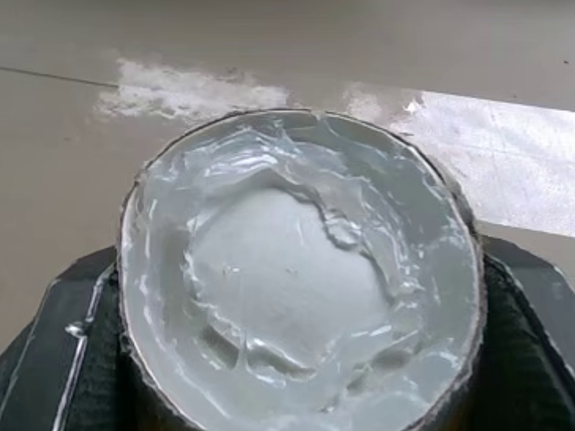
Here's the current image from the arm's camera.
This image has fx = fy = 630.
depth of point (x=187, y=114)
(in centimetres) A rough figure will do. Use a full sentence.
Point (x=187, y=114) has a depth from the camera of 20 cm.
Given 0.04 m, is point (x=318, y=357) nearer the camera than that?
No.
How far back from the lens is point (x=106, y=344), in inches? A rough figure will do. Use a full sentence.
The camera sees point (x=106, y=344) at a depth of 3 in.
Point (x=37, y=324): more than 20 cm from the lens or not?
No.
